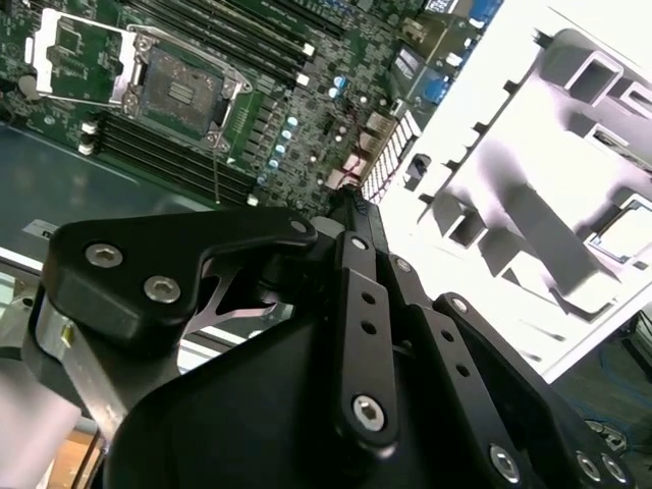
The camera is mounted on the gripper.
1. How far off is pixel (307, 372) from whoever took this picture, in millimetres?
The z-distance from the camera to pixel (307, 372) is 77 mm.
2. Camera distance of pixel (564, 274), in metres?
The camera sees pixel (564, 274) at a depth of 0.279 m.
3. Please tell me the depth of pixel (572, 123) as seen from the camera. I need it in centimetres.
From where the picture was taken, pixel (572, 123) is about 34.2 cm away.
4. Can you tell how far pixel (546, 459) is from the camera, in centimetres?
The camera sees pixel (546, 459) at a depth of 8.2 cm.
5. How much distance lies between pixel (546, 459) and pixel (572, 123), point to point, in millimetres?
Pixel (546, 459) and pixel (572, 123) are 341 mm apart.
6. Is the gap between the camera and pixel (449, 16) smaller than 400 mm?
yes
